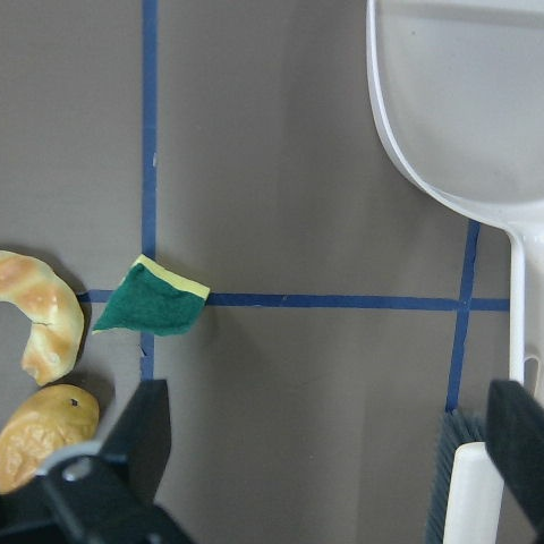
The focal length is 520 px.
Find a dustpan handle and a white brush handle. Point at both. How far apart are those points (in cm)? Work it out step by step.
Dustpan handle: at (536, 255), depth ≈ 37.9 cm
White brush handle: at (476, 482), depth ≈ 36.0 cm
Offset in the image plane ≈ 16.4 cm
Depth offset = 37.9 - 36.0 = 1.9 cm
Straight-line distance = sqrt(offset in the image plane^2 + depth offset^2) = sqrt(16.4^2 + 1.9^2) = 16.5 cm
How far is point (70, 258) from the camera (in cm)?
37.3
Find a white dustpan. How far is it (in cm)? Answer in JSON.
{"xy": [509, 101], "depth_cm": 38.7}
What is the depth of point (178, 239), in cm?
38.1
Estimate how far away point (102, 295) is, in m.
0.378
